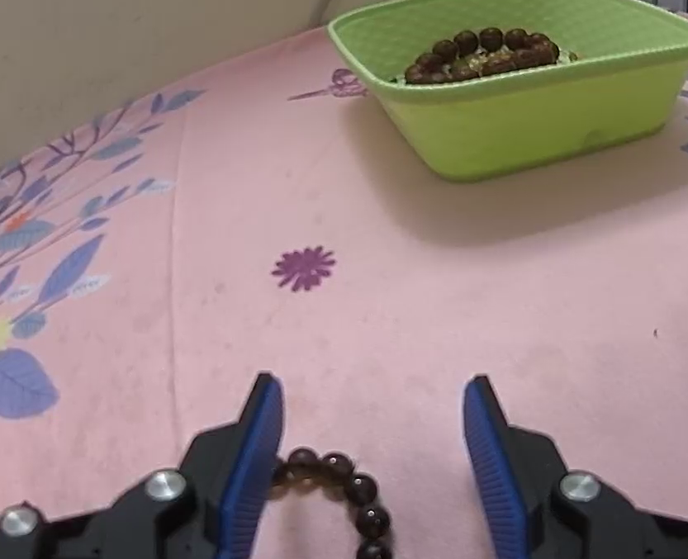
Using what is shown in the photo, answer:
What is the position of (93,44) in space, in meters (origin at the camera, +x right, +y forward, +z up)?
(-0.222, 0.374, 0.204)

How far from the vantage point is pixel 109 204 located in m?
0.29

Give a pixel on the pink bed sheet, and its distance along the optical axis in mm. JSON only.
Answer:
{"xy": [364, 328], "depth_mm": 170}

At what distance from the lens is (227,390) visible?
0.538ft

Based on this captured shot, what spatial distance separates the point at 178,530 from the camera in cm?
7.0

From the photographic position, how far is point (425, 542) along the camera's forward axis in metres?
0.11

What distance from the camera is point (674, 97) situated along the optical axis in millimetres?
195

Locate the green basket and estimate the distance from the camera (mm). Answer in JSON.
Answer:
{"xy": [538, 125], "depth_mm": 190}

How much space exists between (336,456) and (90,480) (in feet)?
0.29

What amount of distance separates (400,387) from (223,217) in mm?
134

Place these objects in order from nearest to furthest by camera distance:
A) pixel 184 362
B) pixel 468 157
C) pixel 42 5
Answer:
pixel 184 362, pixel 468 157, pixel 42 5

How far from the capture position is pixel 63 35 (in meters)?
0.36

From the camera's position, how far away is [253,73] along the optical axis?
1.370ft

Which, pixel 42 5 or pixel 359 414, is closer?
pixel 359 414

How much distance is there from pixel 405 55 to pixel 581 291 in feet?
0.70

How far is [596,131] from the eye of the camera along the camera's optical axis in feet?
0.66

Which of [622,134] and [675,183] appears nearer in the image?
[675,183]

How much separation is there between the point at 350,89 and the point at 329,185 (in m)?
0.12

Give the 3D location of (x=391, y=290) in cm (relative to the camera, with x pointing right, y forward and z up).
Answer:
(1.7, 18.0, -0.4)
